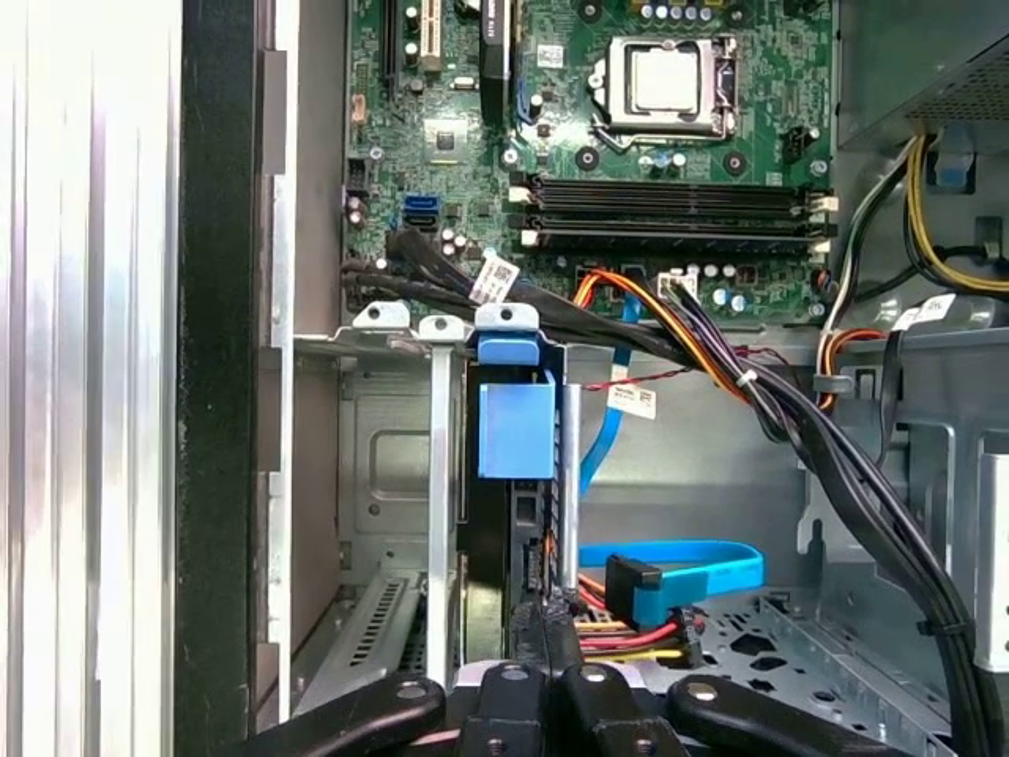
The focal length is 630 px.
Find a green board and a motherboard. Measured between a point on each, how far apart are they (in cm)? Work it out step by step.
Green board: pixel (782, 67), depth ≈ 31.3 cm
Motherboard: pixel (565, 137), depth ≈ 31.0 cm
Gap in the image plane ≈ 11.7 cm
Depth gap = 31.3 − 31.0 = 0.3 cm
Straight-line distance = √(gap in the image plane² + depth gap²) = √(11.7² + 0.3²) = 11.7 cm
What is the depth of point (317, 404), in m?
0.28
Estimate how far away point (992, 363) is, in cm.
21.1
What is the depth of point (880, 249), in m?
0.32
